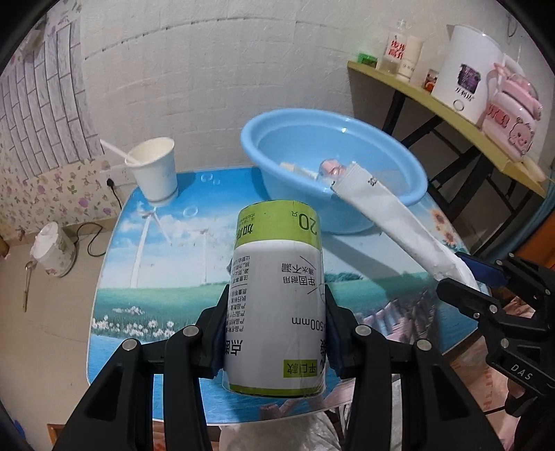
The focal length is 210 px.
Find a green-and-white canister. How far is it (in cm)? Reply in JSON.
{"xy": [276, 304], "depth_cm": 8.0}
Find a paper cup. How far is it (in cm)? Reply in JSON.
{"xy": [155, 176], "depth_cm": 23.5}
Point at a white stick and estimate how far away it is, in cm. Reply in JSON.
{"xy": [112, 147], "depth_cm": 20.1}
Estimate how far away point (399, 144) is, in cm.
28.5
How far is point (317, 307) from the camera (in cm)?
8.7
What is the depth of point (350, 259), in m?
0.249
